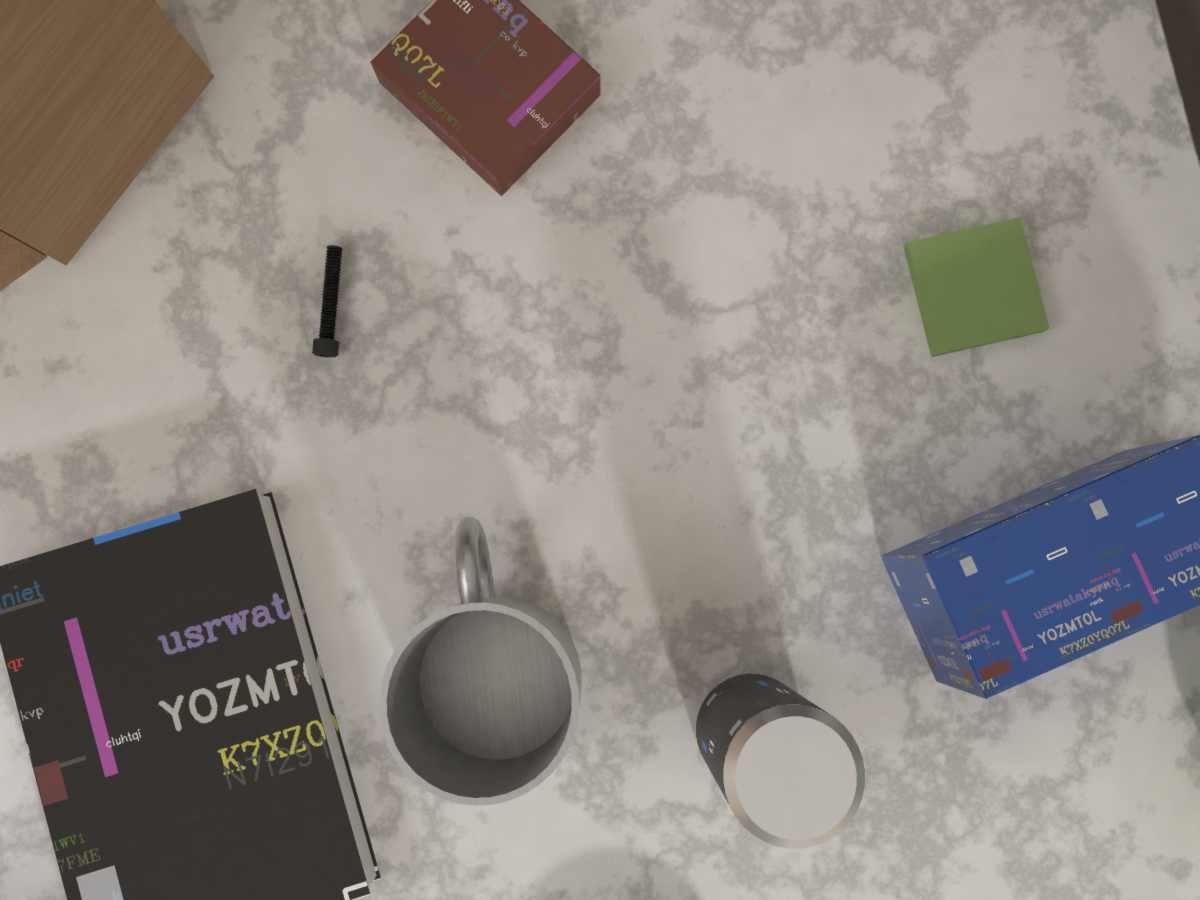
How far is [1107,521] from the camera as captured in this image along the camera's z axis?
0.52 metres

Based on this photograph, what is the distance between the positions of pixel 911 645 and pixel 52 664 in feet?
1.31

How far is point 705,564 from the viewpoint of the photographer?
23.53 inches

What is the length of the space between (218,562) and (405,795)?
0.14 m

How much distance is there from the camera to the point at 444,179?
61.4 centimetres

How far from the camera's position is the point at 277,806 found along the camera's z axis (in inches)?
21.97

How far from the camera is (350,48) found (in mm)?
620

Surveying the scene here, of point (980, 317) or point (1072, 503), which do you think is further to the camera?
point (980, 317)

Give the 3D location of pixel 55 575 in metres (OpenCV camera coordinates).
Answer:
(-0.250, 0.058, 0.567)

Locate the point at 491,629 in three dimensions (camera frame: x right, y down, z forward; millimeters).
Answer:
(-52, 86, 590)

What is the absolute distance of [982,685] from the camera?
517 millimetres

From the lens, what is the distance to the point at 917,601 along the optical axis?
1.846ft

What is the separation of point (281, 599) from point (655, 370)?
20.8 centimetres

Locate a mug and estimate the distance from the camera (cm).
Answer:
(481, 690), 58.8 cm

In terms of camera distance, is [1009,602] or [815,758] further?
[1009,602]

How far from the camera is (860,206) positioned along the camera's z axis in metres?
0.61

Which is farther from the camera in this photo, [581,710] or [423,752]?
[581,710]
